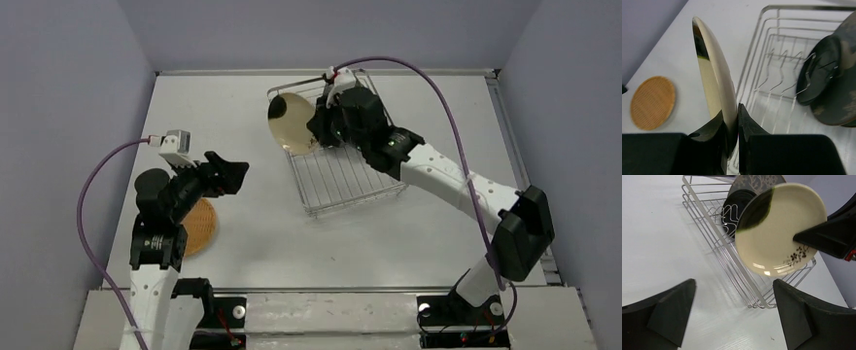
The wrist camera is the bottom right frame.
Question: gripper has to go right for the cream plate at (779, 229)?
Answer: yes

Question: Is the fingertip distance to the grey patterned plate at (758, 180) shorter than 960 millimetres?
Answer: yes

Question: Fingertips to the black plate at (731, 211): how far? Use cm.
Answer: 35.1 centimetres

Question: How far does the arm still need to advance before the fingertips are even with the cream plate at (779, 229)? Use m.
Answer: 0.116 metres

